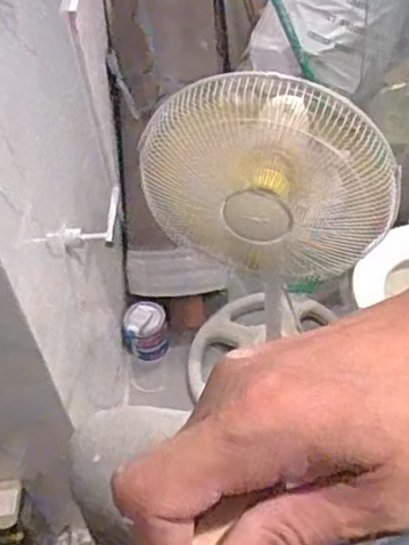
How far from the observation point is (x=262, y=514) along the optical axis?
0.719 feet

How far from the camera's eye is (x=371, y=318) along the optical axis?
0.25 m

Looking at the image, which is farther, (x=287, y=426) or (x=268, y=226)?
(x=268, y=226)

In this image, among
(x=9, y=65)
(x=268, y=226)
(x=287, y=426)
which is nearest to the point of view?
(x=287, y=426)

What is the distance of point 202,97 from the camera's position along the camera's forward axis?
1056 mm

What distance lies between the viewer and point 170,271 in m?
1.81

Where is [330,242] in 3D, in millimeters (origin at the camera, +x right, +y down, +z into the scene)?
(220, -53, 1165)

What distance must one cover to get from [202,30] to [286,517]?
66.84 inches

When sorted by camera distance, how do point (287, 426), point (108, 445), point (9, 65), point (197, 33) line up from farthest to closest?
point (197, 33), point (9, 65), point (108, 445), point (287, 426)

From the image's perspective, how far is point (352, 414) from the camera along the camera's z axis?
0.21 meters

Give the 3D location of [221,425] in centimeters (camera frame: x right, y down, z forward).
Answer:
(0.6, 4.6, 21.2)

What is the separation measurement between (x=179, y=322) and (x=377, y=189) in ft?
2.87

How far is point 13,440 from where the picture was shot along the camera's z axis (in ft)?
4.44

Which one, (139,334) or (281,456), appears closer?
(281,456)

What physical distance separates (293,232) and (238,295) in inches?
29.86

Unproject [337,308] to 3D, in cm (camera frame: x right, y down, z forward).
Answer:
(36.8, 9.6, 187.2)

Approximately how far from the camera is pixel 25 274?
110.1 centimetres

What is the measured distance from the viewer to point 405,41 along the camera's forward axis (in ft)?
6.05

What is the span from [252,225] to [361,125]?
0.24 m

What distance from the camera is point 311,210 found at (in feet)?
3.73

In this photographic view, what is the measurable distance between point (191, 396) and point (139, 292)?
0.30 metres

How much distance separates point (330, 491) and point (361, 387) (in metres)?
0.03
